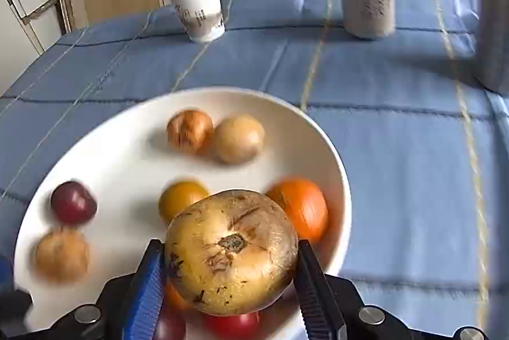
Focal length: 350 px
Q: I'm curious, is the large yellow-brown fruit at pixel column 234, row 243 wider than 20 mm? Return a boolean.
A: True
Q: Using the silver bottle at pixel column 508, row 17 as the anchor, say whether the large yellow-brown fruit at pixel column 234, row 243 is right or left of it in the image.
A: Left
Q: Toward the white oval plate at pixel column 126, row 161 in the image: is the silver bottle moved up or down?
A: Down
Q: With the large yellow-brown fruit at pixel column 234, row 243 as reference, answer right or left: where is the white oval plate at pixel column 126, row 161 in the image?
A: Left
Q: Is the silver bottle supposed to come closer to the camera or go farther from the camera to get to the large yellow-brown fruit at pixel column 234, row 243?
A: Closer
